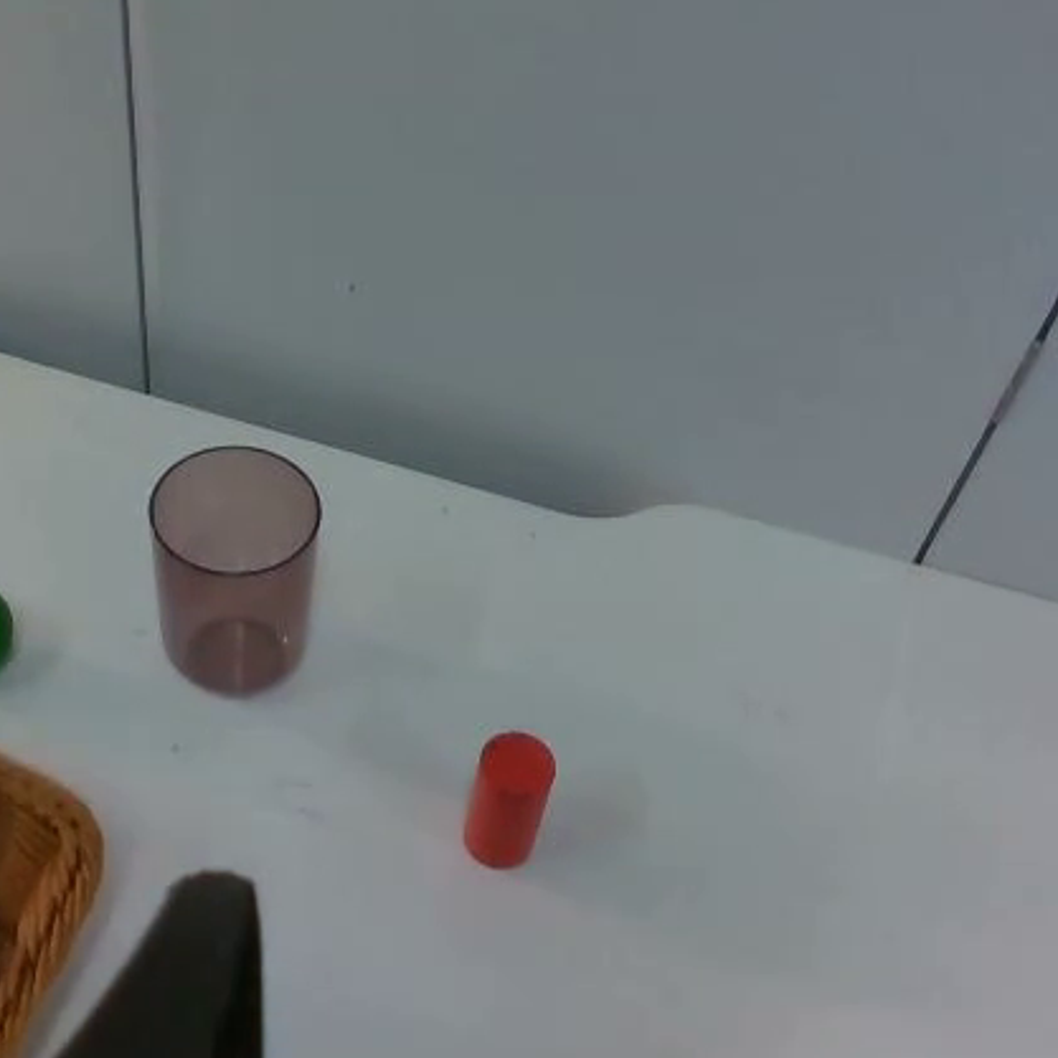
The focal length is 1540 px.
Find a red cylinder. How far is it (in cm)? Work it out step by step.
Pixel: (516, 775)
Endpoints: (474, 791), (543, 808)
Span in the image = √((543 - 474)² + (808 - 791)²) = 71 px
Real span ≈ 2.7 cm
Distance from the camera = focal length × real span / span in the image = 1540 × 2.7 / 71 = 58.6 cm
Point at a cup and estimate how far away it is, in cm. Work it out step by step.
Pixel: (234, 508)
Endpoints: (235, 447), (235, 693)
Span in the image = 693 - 447 = 246 px
Real span ≈ 10.9 cm
Distance from the camera = focal length × real span / span in the image = 1540 × 10.9 / 246 = 68.2 cm
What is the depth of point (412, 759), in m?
0.667
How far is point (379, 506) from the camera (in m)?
0.764
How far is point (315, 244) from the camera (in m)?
0.732
